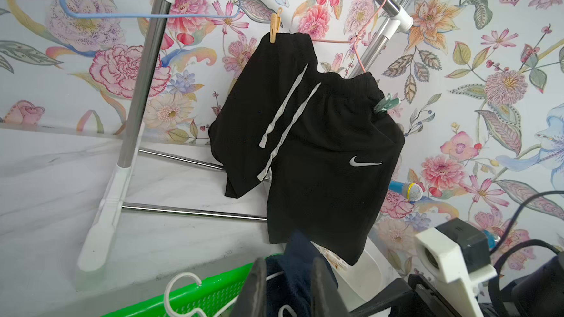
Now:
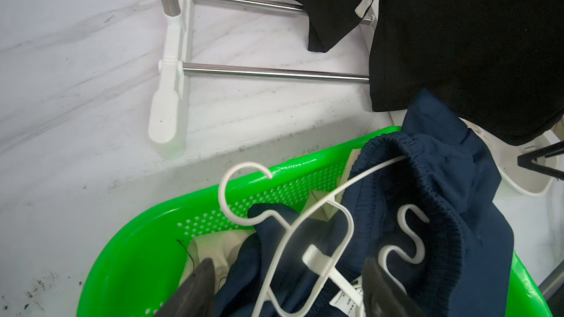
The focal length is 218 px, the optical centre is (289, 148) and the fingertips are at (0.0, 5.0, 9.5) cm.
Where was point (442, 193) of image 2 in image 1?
[304, 296]
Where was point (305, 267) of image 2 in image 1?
out of view
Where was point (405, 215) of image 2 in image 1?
[282, 313]
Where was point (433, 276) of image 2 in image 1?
out of view
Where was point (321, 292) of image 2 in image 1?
out of view
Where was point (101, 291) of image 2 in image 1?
out of view
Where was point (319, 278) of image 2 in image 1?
out of view
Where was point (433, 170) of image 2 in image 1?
[299, 280]
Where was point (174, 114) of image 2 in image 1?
[107, 245]
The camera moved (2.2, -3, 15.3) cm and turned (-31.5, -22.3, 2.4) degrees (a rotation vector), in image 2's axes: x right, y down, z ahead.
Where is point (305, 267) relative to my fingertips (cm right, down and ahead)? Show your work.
Same point in image 1: out of view, so can't triangulate
Depth by eye ≈ 18.0 cm
Right of the camera ≈ 1.3 cm
Down from the camera ≈ 9.2 cm
From the fingertips = (right, down, depth) - fingertips = (1.3, 9.2, 18.0) - (0.0, 5.0, 9.5) = (1.3, 4.2, 8.5) cm
Would closing now pinch that exact spot? no
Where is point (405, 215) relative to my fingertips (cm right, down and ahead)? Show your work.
Same point in image 1: (282, 313)
Lens distortion: small, but non-square pixels can throw off triangulation
Depth by eye ≈ 19.5 cm
Right of the camera ≈ 10.4 cm
Down from the camera ≈ 5.6 cm
From the fingertips = (right, down, depth) - fingertips = (10.4, 5.6, 19.5) - (0.0, 5.0, 9.5) = (10.4, 0.6, 10.0) cm
Would closing now pinch that exact spot? no
